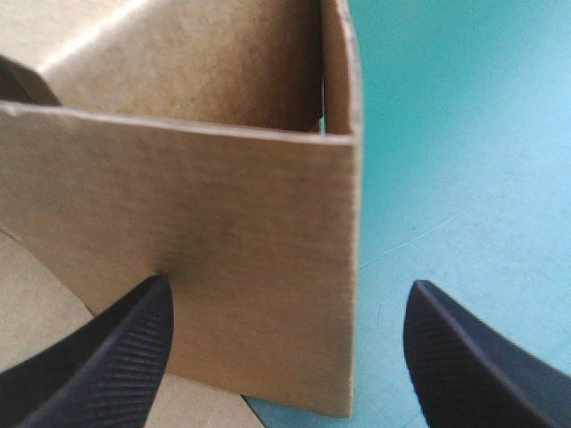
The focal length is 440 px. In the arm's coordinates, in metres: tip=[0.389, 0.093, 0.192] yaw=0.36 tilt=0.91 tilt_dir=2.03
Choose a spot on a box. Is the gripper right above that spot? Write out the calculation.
Box: pixel (223, 223)
Spot straight below the gripper: (289, 309)
Error right in the picture ≈ -0.011 m
Error up in the picture ≈ 0.008 m
Picture right, in the arm's axes = (cos(yaw), sin(yaw)) = (cos(0.36), sin(0.36)) = (0.936, 0.352)
Picture up, in the arm's axes = (-sin(yaw), cos(yaw)) = (-0.352, 0.936)
Move = error right × picture right + error up × picture up = -0.011 × (0.936, 0.352) + 0.008 × (-0.352, 0.936) = (-0.013, 0.004) m
Target = tip + move = (0.389, 0.093) + (-0.013, 0.004) = (0.376, 0.097) m
Distance to move = √((-0.013)² + 0.004²) = 0.014 m
Lined up (within 0.02 m)? 0.014 < 0.02, so yes
